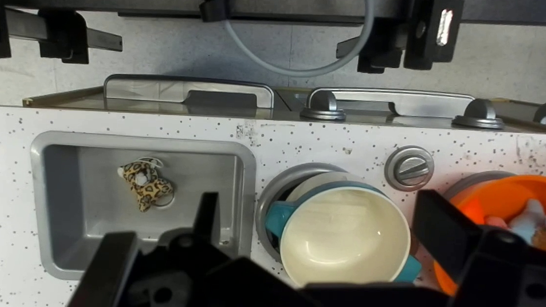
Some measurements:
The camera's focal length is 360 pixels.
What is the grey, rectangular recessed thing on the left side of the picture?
A sink basin.
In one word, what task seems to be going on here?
Unclear
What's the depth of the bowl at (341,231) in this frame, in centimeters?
41.9 cm.
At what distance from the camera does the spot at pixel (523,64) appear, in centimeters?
98.5 cm.
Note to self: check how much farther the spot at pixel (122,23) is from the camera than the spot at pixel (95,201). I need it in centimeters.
40.8 cm.
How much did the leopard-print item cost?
The photo can't tell.
